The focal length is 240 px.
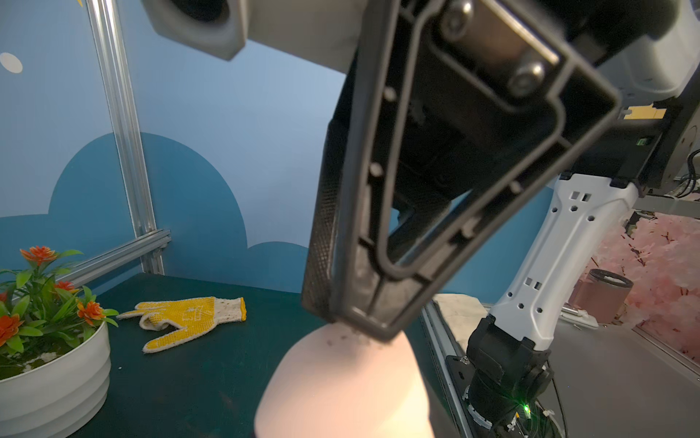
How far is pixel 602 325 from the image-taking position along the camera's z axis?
638 mm

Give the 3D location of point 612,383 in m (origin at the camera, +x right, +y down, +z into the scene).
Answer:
(0.509, 0.245, 0.463)

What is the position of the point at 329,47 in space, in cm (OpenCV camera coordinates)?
(-0.6, -7.0, 9.4)

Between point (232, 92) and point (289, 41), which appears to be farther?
point (232, 92)

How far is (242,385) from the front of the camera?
381 millimetres

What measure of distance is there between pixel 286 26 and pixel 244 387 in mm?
424

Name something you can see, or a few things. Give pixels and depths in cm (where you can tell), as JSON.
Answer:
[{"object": "white flower pot", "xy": [53, 371]}, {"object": "case", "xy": [341, 386]}, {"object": "yellow glove", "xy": [190, 319], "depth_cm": 47.9}]

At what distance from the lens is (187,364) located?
403 millimetres

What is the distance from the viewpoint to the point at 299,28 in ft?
0.288

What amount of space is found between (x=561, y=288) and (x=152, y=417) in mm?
538

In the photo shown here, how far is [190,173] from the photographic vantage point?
1.916ft

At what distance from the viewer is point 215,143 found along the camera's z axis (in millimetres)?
561

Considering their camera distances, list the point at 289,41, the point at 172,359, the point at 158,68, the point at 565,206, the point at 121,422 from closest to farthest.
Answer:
the point at 289,41
the point at 565,206
the point at 121,422
the point at 172,359
the point at 158,68

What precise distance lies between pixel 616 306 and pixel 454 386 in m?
0.557

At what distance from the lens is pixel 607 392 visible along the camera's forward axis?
445 millimetres

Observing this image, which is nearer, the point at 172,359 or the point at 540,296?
the point at 540,296

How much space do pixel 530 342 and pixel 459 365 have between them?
0.592ft

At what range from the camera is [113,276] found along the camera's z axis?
0.567 m
